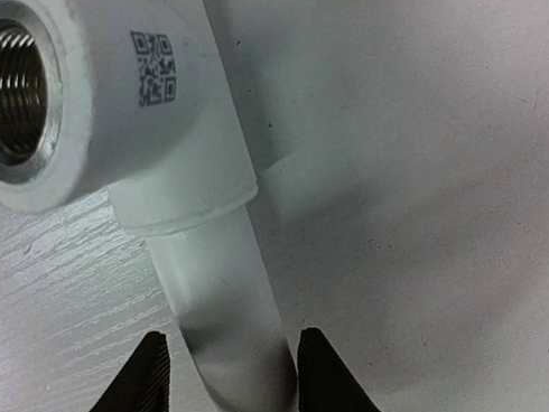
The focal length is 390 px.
Which direction, right or left from the camera's perspective, does the white pipe at column 220, row 302 travel if someone pushes it directly away from the threaded metal socket at column 9, row 90? right
To tow the threaded metal socket at column 9, row 90 farther from the white pipe at column 220, row 302, which way should the robot drag it, right or left? left
